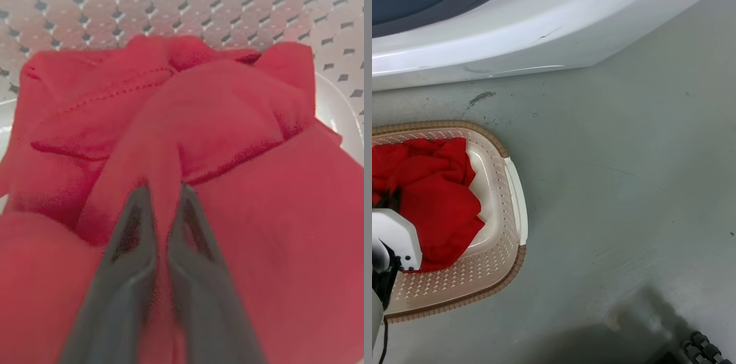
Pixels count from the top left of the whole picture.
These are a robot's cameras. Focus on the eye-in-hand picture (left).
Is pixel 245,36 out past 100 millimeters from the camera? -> yes
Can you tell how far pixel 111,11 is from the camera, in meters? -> 0.167 meters, roughly.
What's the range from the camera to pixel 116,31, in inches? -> 7.1 inches.
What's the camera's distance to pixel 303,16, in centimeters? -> 19.1 centimeters.
